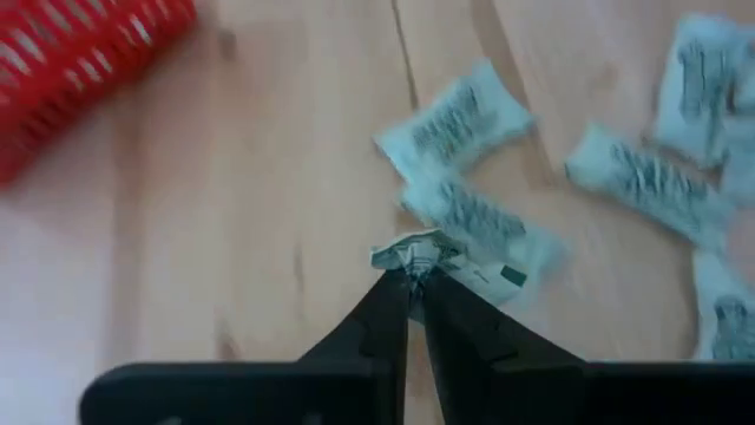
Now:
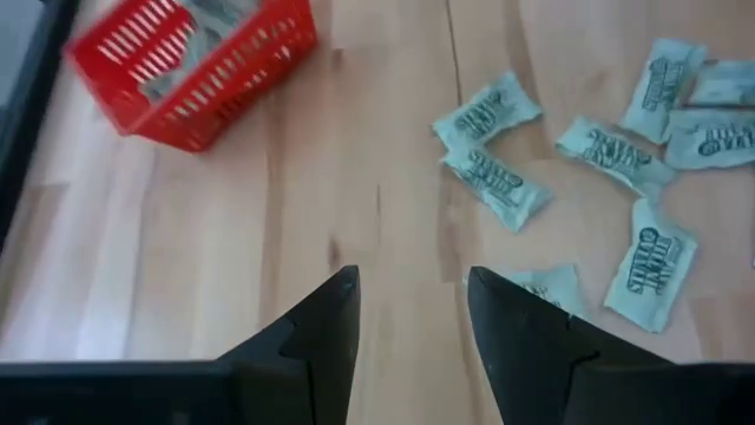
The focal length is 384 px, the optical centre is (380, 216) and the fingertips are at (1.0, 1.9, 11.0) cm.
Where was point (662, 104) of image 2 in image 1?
[705, 109]
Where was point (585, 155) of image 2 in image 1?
[612, 184]
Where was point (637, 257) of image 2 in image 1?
[719, 345]
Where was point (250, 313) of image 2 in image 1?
out of view
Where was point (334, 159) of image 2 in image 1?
[223, 197]
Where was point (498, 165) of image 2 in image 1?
[484, 204]
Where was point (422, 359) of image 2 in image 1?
out of view
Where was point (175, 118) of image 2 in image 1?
out of view
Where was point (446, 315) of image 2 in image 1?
out of view
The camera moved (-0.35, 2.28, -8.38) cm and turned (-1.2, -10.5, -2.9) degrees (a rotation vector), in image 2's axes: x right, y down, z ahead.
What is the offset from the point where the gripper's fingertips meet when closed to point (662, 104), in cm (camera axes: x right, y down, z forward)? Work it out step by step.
Same point in image 1: (705, 109)
Lens distortion: small
With the camera's turn undone = (705, 109) rotated by (1.2, 10.5, 2.9) degrees = (860, 99)
Disparity in x = 860 - 662 = 198 px
Pixels from centre = 860 - 380 = 480 px
Depth = (focal length · move right - pixels from centre · move ahead) / disparity = (384 · (-0.35) - 480 · (-8.38)) / 198 = (-134.4 - (-4022.4)) / 198 = 3888 / 198 = 19.6 cm
Right of the camera ≈ 14.6 cm
Down from the camera ≈ -5.8 cm
From the fingertips = (right, down, depth) - fingertips = (14.6, -5.8, 19.6) - (1.0, 1.9, 11.0) = (13.6, -7.7, 8.6) cm
Between the fingers? no
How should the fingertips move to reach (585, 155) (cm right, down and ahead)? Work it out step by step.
Same point in image 1: (612, 184)
Lens distortion: small
With the camera's turn undone = (612, 184) rotated by (1.2, 10.5, 2.9) degrees = (724, 186)
Disparity in x = 724 - 585 = 139 px
Pixels from centre = 724 - 380 = 344 px
Depth = (focal length · move right - pixels from centre · move ahead) / disparity = (384 · (-0.35) - 344 · (-8.38)) / 139 = (-134.4 - (-2882.72)) / 139 = 2748.32 / 139 = 19.8 cm
Right of the camera = (x - centre x) · depth / focal length = (585 - 380) · 19.8 / 384 = 10.6 cm
Down from the camera = (y - centre y) · depth / focal length = (155 - 216) · 19.8 / 384 = -3.1 cm
From the fingertips = (right, down, depth) - fingertips = (10.6, -3.1, 19.8) - (1.0, 1.9, 11.0) = (9.6, -5.0, 8.8) cm
Between the fingers? no
